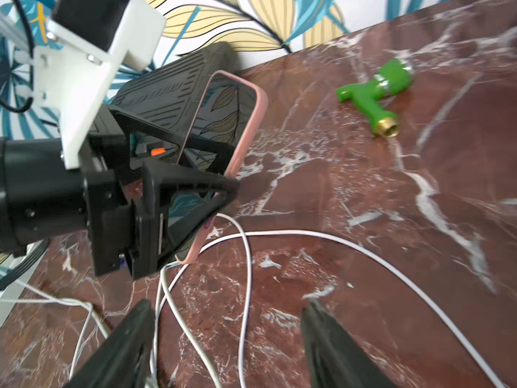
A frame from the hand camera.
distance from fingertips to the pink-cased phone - 13.0 centimeters
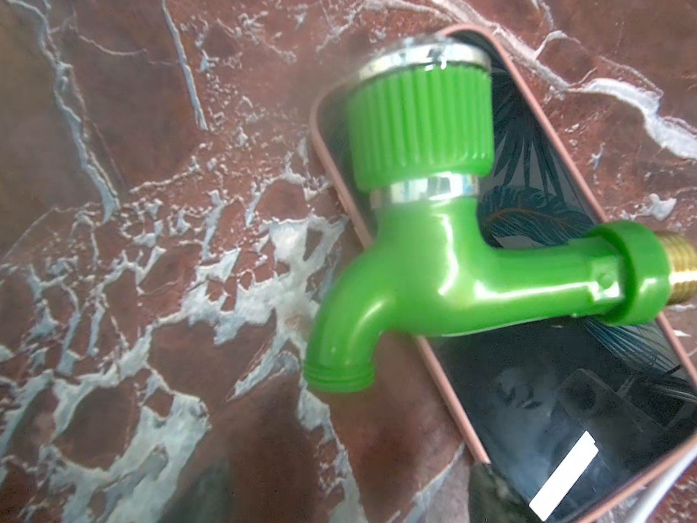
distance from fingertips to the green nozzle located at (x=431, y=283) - 5.2 centimeters
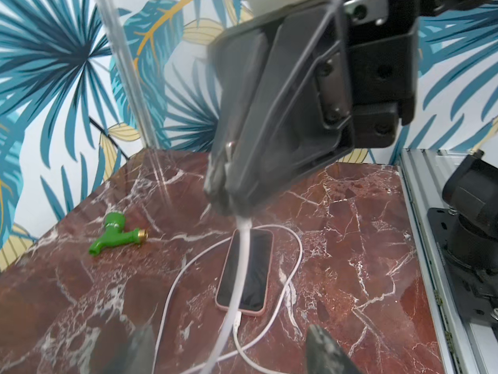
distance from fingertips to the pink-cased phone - 30.3 centimeters
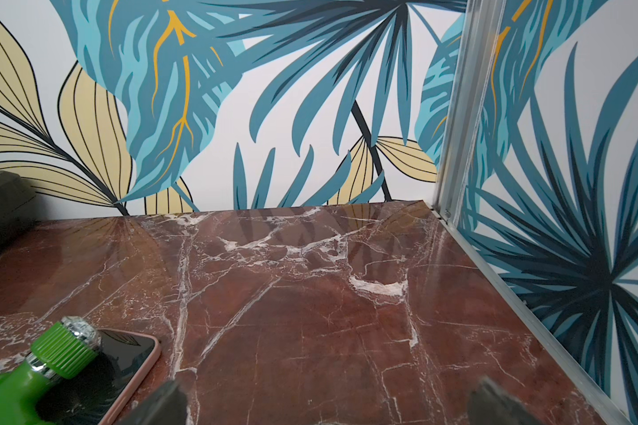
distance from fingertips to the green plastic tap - 25.0 centimeters
